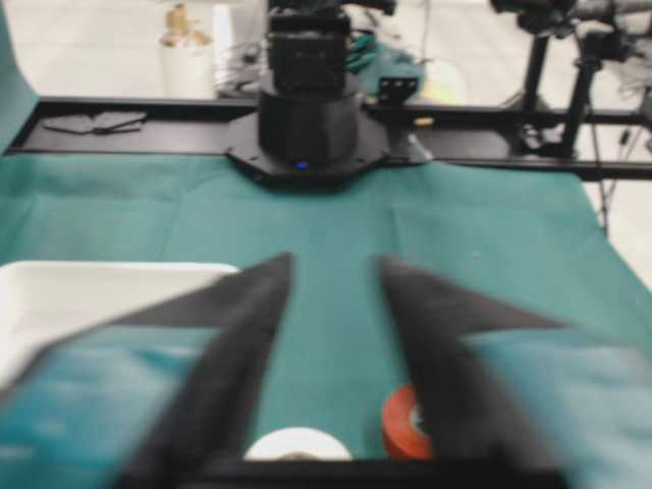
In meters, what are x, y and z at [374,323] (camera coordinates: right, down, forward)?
(0.051, 0.074, 0.574)

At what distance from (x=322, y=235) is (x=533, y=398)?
60.5 cm

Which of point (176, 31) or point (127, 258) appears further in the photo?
point (176, 31)

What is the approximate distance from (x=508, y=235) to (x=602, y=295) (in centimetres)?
12.2

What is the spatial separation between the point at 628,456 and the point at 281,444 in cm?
36.9

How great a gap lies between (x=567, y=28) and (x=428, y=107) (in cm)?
25.1

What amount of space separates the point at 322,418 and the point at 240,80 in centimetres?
157.5

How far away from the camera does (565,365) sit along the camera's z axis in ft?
0.296

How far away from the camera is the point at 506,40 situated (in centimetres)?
358.9

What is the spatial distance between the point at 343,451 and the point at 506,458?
1.172 ft

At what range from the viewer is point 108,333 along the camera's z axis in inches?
4.06

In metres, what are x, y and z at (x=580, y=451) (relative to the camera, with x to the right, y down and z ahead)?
(0.035, 0.028, 0.086)

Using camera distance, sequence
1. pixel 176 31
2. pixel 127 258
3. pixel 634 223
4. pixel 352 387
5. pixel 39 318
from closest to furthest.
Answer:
pixel 352 387, pixel 39 318, pixel 127 258, pixel 634 223, pixel 176 31

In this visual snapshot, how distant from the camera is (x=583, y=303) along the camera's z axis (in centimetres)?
60.8

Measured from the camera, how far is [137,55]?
3061mm

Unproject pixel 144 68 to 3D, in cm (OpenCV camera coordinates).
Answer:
(-77.4, -76.6, 290.5)

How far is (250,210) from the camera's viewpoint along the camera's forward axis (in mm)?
731

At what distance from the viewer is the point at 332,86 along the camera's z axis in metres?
0.736

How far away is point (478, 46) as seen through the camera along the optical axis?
3.455 meters

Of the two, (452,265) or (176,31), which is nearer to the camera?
(452,265)

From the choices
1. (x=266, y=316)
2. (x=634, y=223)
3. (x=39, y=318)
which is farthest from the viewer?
(x=634, y=223)

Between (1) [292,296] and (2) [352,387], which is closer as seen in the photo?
(2) [352,387]

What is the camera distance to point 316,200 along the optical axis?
75.5 centimetres
